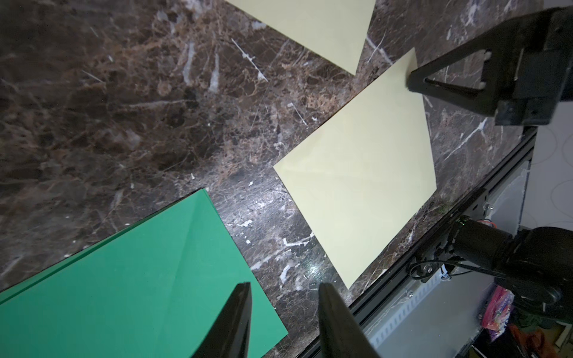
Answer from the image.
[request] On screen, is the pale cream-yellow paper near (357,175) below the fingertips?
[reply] No.
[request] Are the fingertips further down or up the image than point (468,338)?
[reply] In the image, the fingertips appear further up.
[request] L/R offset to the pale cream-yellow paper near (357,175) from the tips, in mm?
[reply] Something like 81 millimeters to the right.
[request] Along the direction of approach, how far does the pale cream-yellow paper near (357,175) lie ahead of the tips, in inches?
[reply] About 5.4 inches along the axis.
